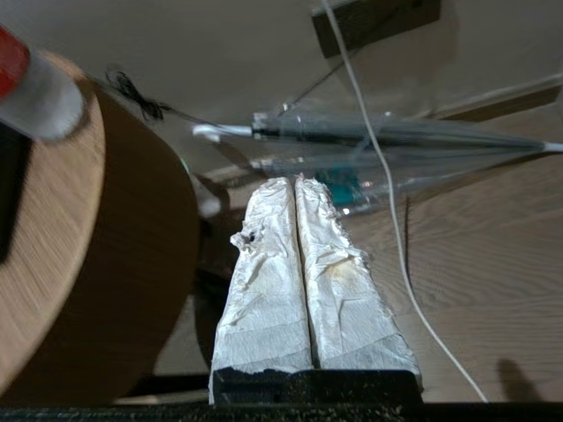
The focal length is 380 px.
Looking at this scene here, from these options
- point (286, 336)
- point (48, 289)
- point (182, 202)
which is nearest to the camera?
point (286, 336)

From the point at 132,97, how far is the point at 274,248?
21.03 inches

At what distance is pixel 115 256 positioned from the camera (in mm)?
306

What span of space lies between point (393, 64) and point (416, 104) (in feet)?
0.477

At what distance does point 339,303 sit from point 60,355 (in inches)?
11.34

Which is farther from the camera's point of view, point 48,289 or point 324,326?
point 48,289

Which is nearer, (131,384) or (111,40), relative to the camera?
(131,384)

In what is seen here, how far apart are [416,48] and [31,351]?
66.1cm

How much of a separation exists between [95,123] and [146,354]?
23.1 cm

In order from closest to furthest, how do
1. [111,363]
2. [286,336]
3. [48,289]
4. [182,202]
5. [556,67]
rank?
[286,336], [48,289], [111,363], [182,202], [556,67]

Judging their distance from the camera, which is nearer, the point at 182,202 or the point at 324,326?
the point at 324,326

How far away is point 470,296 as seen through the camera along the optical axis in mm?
728

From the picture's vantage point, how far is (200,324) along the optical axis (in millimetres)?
883

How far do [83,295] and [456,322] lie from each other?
2.193 feet

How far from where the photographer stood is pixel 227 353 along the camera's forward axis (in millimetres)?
68

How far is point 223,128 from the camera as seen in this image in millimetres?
738

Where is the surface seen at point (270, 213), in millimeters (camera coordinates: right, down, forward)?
(-3, 1, 100)

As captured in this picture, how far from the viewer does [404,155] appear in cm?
73.1

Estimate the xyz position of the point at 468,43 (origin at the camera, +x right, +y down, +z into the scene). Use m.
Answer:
(0.306, -0.277, 0.635)

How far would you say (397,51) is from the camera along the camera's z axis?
63.2cm

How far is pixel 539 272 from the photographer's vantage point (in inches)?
27.91

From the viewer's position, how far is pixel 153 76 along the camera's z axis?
60.6 cm

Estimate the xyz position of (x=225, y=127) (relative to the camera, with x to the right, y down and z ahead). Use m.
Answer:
(-0.112, -0.165, 0.740)
